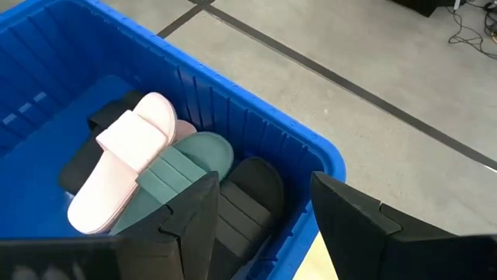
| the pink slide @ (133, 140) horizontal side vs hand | Left. |
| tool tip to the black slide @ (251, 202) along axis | 20 cm. |
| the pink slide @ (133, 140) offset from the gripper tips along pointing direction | 28 cm. |
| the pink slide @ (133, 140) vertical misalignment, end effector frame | Down by 9 cm. |
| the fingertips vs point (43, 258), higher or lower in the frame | Higher. |
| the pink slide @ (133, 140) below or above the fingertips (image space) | Above. |
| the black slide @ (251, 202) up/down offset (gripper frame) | Down by 15 cm. |
